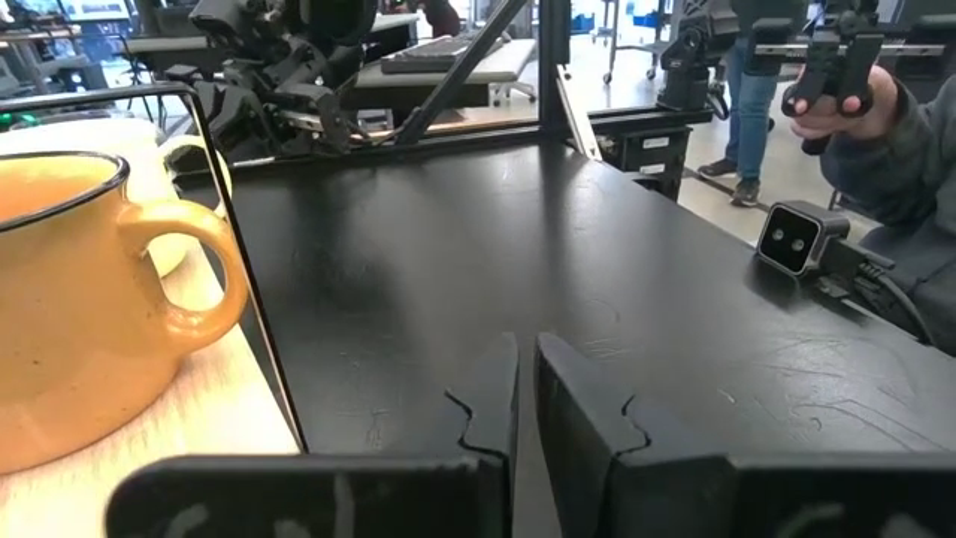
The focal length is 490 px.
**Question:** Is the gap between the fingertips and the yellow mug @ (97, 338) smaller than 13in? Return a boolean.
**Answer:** true

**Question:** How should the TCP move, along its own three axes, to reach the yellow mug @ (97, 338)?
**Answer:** left 6.3in, down 1.2in, forward 2.7in

